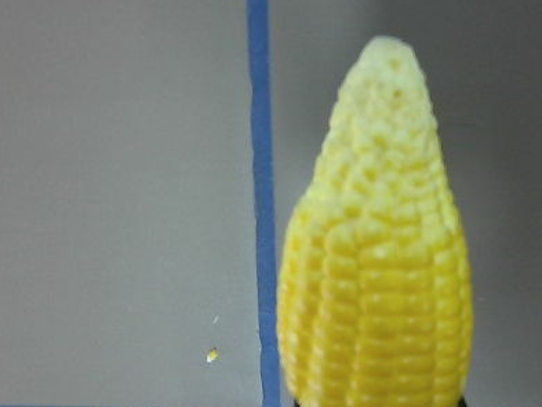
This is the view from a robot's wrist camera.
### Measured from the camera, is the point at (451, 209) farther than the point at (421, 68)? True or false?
false

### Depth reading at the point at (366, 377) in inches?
4.6 inches

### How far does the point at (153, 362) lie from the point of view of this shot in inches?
13.8 inches

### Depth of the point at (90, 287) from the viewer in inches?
13.6 inches

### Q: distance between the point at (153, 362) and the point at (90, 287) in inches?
2.0 inches

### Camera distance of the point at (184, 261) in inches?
13.2 inches

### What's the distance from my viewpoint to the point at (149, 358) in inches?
13.8 inches

